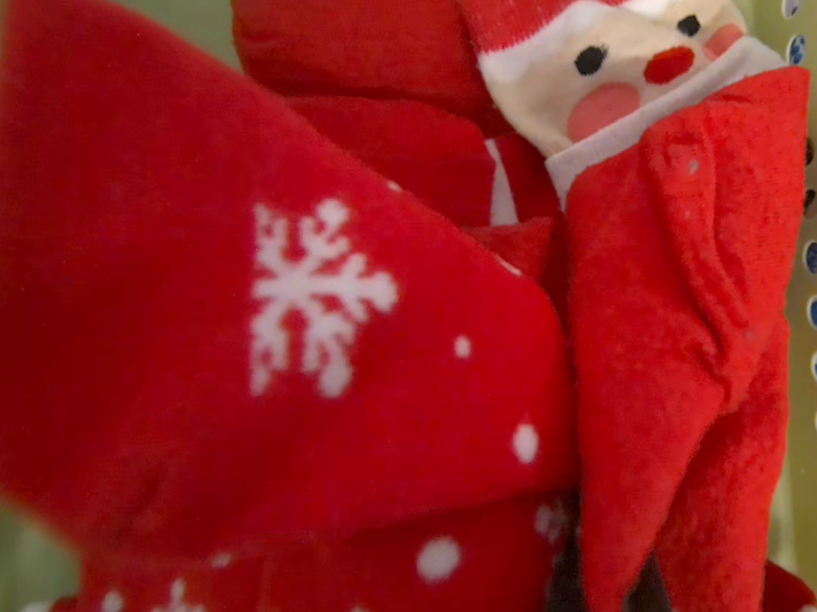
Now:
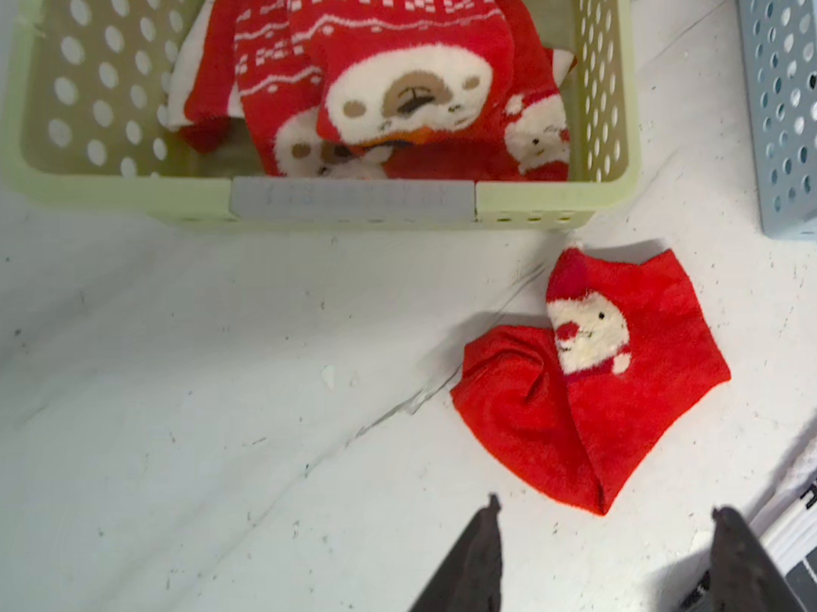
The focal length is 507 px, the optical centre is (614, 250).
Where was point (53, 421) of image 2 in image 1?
out of view
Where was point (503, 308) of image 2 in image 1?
out of view
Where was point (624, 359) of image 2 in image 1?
out of view
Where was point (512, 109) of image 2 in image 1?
out of view
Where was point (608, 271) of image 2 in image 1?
out of view
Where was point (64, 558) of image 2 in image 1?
out of view
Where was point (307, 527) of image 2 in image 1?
out of view
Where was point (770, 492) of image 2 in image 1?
out of view
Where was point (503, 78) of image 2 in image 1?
out of view
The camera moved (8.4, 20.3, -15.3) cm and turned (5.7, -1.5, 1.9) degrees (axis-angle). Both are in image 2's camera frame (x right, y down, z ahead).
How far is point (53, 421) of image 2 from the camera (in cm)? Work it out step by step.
Same point in image 1: out of view, so can't triangulate
Depth by eye ≈ 21.0 cm
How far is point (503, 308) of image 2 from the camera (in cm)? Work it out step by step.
Same point in image 1: out of view, so can't triangulate
Depth by eye ≈ 26.1 cm
